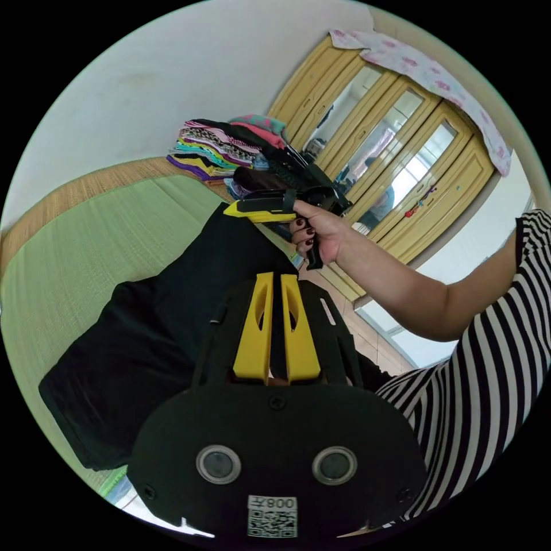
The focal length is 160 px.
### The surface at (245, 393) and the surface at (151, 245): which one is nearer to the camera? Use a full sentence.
Between the surface at (245, 393) and the surface at (151, 245), the one closer to the camera is the surface at (245, 393).

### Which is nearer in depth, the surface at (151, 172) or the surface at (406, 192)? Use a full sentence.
Comparing the surface at (151, 172) and the surface at (406, 192), the smaller distance from the camera belongs to the surface at (151, 172).

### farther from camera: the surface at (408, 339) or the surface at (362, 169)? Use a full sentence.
When the surface at (408, 339) and the surface at (362, 169) are compared by camera distance, the farther is the surface at (408, 339).

